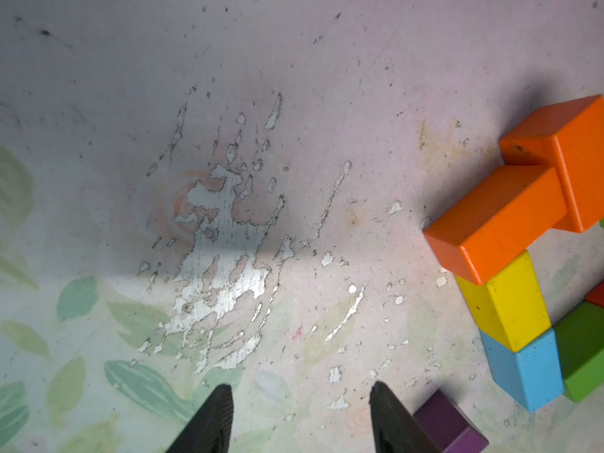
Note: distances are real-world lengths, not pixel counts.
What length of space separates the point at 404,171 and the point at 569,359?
184 mm

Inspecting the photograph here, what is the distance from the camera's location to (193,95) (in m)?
0.115

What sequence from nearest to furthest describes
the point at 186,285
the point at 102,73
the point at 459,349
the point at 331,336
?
the point at 102,73 → the point at 186,285 → the point at 331,336 → the point at 459,349

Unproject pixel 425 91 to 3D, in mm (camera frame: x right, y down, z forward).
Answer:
(64, -65, 133)

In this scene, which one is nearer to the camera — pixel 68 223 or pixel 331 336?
pixel 68 223

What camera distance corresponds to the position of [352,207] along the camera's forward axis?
14.0cm

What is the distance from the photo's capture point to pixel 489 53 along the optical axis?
0.442 ft

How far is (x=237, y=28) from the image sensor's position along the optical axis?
0.369ft

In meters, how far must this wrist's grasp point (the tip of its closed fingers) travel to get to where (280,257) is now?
0.060

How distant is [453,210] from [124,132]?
0.173 meters

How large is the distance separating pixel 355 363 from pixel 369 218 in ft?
0.300

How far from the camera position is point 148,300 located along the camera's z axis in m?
0.131

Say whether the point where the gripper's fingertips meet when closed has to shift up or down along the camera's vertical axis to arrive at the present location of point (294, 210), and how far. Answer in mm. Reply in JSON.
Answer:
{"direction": "up", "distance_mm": 62}

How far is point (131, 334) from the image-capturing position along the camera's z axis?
0.437 feet

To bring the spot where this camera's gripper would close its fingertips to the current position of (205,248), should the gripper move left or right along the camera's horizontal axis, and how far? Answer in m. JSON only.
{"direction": "left", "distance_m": 0.050}

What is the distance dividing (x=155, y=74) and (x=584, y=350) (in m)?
0.307

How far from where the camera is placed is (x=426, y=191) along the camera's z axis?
14.7 centimetres

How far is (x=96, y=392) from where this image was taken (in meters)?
0.137

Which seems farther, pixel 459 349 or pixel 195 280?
pixel 459 349

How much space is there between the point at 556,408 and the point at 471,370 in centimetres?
11.4

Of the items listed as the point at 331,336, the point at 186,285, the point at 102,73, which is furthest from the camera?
the point at 331,336

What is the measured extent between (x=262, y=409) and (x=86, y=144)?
0.545 feet

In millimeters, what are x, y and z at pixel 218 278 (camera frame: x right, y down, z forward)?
(-45, 26, 135)

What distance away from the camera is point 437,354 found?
0.581 ft

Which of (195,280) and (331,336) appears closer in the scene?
(195,280)

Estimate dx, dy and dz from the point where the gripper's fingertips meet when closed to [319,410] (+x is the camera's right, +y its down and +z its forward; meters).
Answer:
(0.011, 0.064, 0.075)

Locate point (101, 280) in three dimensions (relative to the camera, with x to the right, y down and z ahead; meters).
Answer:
(-0.099, 0.025, 0.125)
